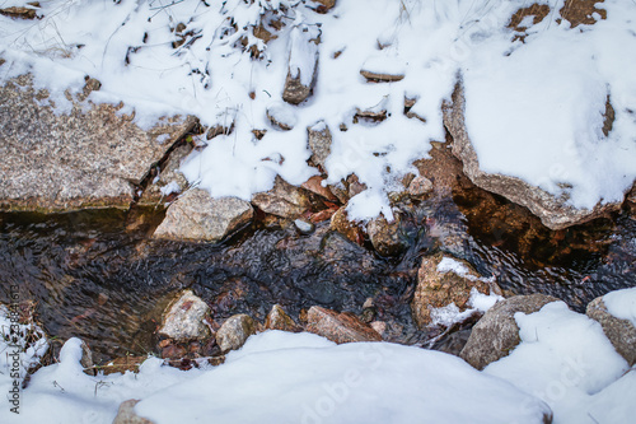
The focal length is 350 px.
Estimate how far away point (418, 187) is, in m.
4.18
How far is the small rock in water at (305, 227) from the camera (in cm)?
427.3
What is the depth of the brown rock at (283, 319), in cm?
335.9
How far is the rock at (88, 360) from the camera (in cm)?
285.4
